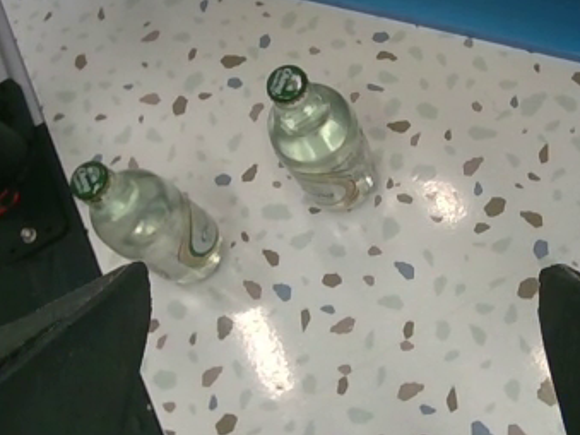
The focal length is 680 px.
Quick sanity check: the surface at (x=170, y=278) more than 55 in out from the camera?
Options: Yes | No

No

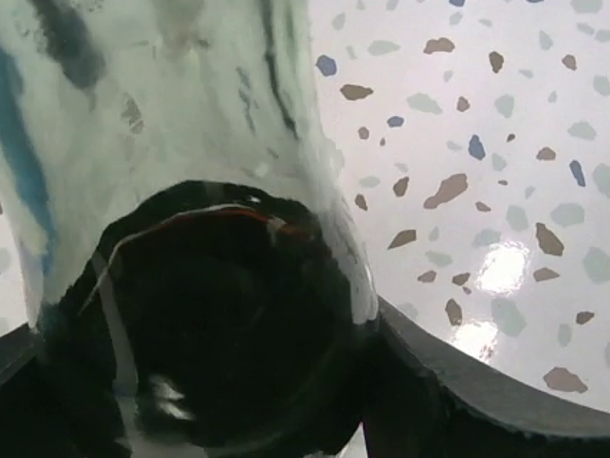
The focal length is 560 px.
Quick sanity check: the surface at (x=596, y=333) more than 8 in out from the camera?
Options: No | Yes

Yes

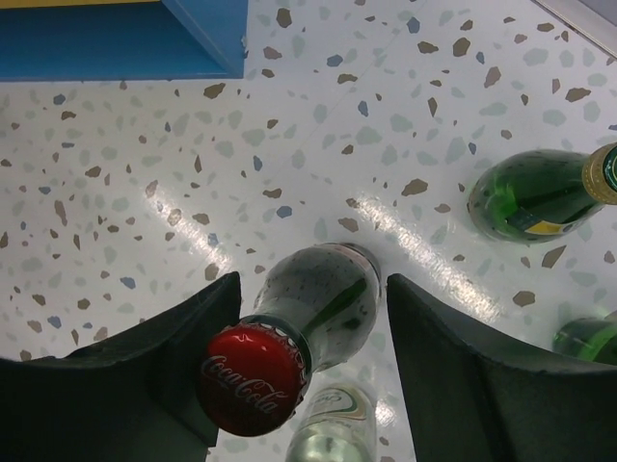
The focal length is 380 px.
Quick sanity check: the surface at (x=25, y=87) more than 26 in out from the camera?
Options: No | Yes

No

